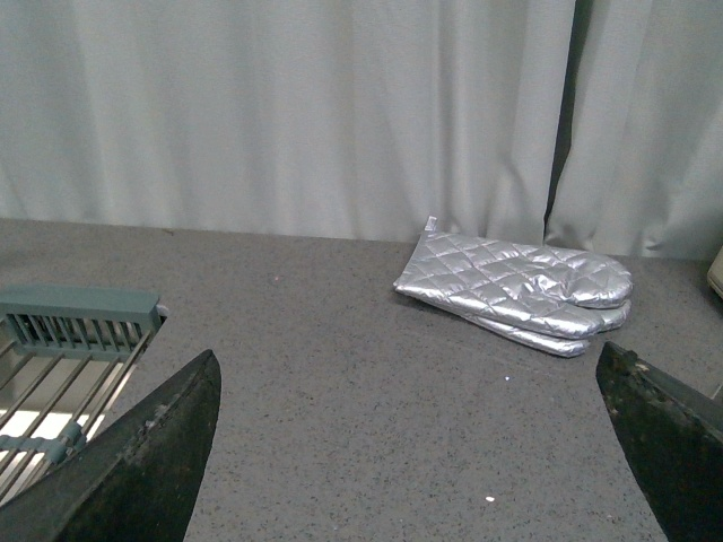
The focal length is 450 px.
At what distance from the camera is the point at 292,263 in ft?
1.956

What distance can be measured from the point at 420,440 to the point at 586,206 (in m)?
0.406

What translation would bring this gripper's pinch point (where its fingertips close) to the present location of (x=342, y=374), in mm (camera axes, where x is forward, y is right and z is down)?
(337, -28, 76)

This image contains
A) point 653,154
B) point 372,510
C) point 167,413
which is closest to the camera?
point 167,413

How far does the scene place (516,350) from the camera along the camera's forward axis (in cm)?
47.8

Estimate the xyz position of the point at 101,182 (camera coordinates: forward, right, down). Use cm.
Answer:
(63.9, -37.1, -13.6)

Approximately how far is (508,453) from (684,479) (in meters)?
0.326

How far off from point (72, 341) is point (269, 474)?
0.313 metres

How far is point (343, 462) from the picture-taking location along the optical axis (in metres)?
0.361

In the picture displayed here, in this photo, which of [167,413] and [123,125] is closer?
[167,413]

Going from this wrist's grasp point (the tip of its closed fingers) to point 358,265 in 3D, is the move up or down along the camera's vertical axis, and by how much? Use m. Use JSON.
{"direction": "up", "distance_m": 0.034}

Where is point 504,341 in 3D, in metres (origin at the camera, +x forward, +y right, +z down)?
(0.489, 0.156, 0.070)

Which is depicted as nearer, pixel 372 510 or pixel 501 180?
pixel 372 510

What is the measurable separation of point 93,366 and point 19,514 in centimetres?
49.8

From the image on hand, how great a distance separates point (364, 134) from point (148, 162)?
300 mm

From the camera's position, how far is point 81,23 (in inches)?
20.69

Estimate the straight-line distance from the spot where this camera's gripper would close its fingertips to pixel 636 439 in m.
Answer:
0.047

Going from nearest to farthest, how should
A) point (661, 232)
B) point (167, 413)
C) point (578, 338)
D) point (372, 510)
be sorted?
point (167, 413) → point (372, 510) → point (578, 338) → point (661, 232)

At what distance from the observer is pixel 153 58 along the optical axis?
1.778ft

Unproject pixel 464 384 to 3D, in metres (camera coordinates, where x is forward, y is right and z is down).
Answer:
(0.435, 0.100, 0.103)

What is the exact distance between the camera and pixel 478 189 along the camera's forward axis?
608mm

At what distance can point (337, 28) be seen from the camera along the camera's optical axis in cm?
51.2

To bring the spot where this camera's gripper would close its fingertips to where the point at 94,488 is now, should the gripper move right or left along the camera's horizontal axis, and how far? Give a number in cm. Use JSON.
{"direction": "left", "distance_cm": 4.7}

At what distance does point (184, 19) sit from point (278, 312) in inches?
14.00

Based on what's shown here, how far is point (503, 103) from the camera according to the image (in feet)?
1.784

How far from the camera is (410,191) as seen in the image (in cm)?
61.0

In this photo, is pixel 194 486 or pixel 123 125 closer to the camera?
pixel 194 486
